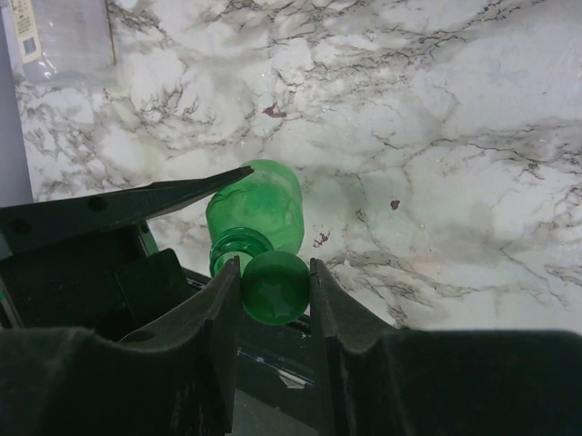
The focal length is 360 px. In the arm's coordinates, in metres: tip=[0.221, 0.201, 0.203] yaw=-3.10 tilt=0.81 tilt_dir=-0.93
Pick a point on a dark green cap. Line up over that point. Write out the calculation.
Dark green cap: pixel (275, 277)
Going straight down, the gripper lands at: (279, 267)
Offset right in the picture ≈ 0.005 m
Offset up in the picture ≈ 0.000 m
Picture right, in the arm's axes = (cos(yaw), sin(yaw)) = (cos(-3.10), sin(-3.10)) = (-0.999, -0.042)
Picture up, in the arm's axes = (-sin(yaw), cos(yaw)) = (0.042, -0.999)
Move = offset right · picture right + offset up · picture up = 0.005 · (-0.999, -0.042) + 0.000 · (0.042, -0.999) = (-0.005, 0.000) m
New position = tip + move = (0.221, 0.201) + (-0.005, 0.000) = (0.216, 0.201) m
Length of the move = √((-0.005)² + 0.000²) = 0.005 m
Lined up to begin with (within 0.02 m)? 0.005 < 0.02, so yes
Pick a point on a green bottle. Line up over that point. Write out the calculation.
Green bottle: pixel (255, 215)
Going straight down, the gripper lands at: (279, 267)
Offset right in the picture ≈ -0.036 m
Offset up in the picture ≈ 0.012 m
Picture right, in the arm's axes = (cos(yaw), sin(yaw)) = (cos(-3.10), sin(-3.10)) = (-0.999, -0.042)
Picture up, in the arm's axes = (-sin(yaw), cos(yaw)) = (0.042, -0.999)
Move = offset right · picture right + offset up · picture up = -0.036 · (-0.999, -0.042) + 0.012 · (0.042, -0.999) = (0.036, -0.010) m
New position = tip + move = (0.221, 0.201) + (0.036, -0.010) = (0.257, 0.191) m
Length of the move = √(0.036² + (-0.010)²) = 0.037 m
Lined up to begin with (within 0.02 m)? 0.037 ≥ 0.02, so no
